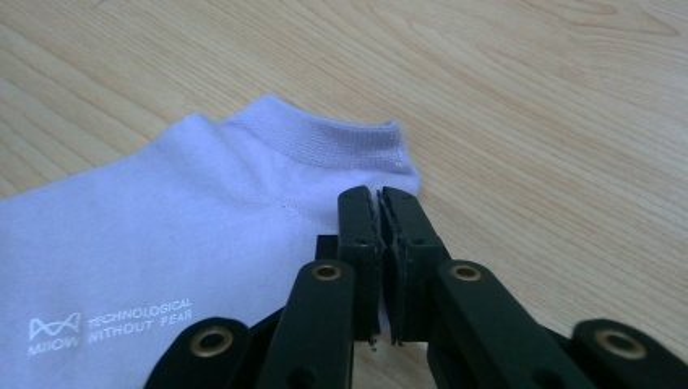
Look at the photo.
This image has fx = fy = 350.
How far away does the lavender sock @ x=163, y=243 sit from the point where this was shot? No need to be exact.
10 cm

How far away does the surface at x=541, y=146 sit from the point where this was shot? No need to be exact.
13 cm

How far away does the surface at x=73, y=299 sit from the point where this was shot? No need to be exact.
9 cm

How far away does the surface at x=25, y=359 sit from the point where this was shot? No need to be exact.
10 cm

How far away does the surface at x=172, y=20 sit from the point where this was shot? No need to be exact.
17 cm

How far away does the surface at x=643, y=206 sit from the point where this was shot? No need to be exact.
11 cm

